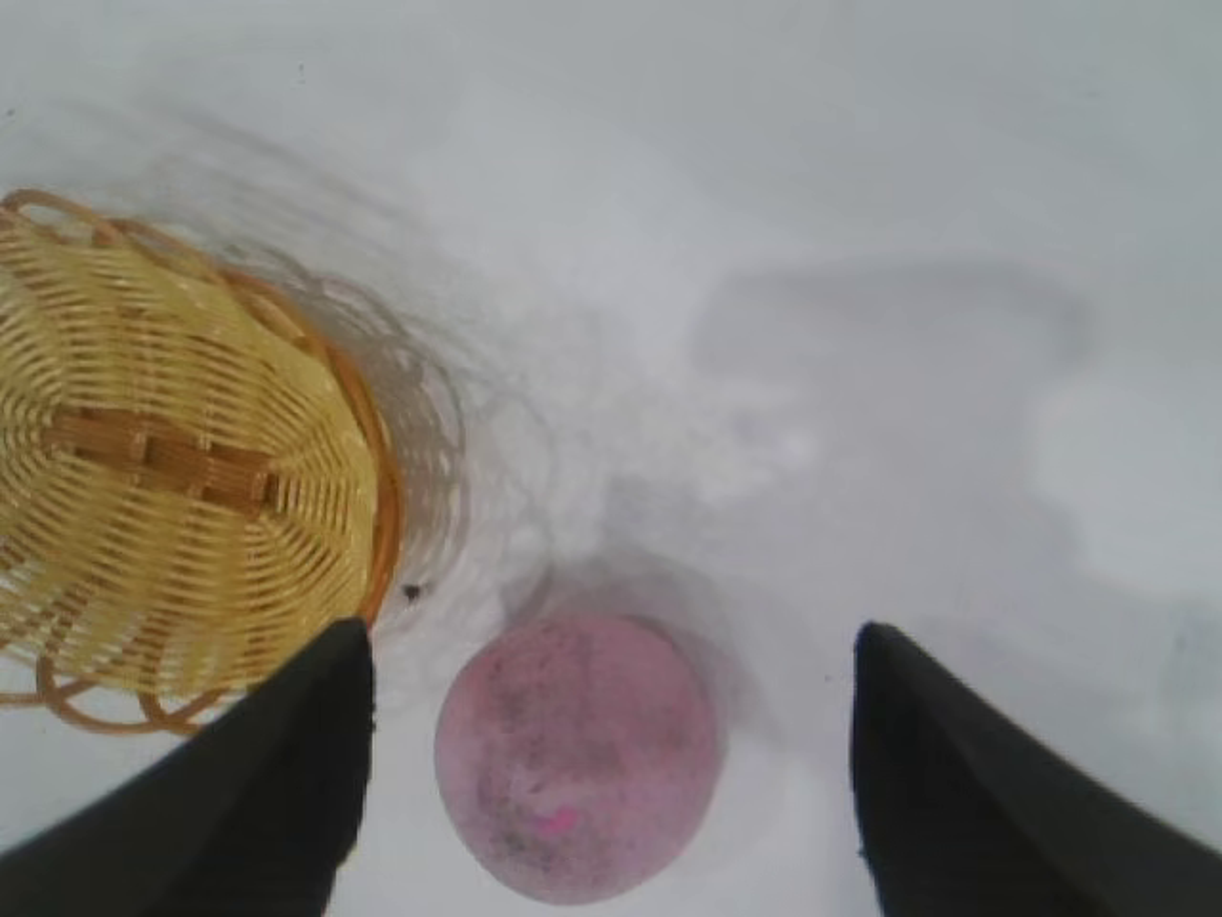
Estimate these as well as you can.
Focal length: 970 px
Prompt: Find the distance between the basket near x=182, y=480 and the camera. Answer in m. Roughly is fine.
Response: Maybe 0.26 m.

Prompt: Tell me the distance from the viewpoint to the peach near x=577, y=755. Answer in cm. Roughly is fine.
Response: Maybe 20 cm.

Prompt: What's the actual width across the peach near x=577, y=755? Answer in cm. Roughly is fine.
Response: About 6 cm.

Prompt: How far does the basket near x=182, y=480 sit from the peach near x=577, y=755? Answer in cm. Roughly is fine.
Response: Close to 14 cm.

